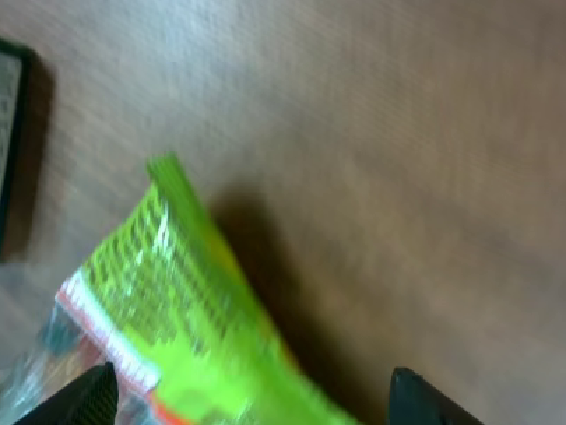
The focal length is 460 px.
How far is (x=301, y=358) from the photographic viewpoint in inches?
6.46

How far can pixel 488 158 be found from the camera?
0.14 meters

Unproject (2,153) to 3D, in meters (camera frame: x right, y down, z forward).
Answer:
(-0.115, -0.024, 0.178)

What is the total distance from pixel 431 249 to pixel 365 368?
47mm

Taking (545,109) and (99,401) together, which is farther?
(545,109)

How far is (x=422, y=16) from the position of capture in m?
0.15

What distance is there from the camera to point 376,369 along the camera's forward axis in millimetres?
158

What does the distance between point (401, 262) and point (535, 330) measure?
45 mm

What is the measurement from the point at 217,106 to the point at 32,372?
4.92 inches

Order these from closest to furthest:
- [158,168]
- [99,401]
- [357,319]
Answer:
[99,401], [158,168], [357,319]

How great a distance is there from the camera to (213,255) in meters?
0.14

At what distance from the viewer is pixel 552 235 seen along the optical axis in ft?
0.47

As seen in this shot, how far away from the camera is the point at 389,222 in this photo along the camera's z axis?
153 mm

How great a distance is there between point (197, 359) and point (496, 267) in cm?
9.8

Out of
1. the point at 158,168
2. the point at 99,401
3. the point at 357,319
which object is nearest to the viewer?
the point at 99,401

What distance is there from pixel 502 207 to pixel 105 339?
0.450 ft

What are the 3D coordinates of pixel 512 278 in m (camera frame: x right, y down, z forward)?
(0.071, 0.021, 0.146)

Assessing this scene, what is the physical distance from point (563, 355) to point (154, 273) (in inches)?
5.08

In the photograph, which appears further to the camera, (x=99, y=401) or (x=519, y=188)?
(x=519, y=188)

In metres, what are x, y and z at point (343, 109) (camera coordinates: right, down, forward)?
(0.020, -0.034, 0.153)

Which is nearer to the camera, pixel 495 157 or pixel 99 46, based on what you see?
pixel 495 157

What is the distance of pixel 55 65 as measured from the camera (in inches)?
7.01

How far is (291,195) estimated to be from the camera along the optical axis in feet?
0.53
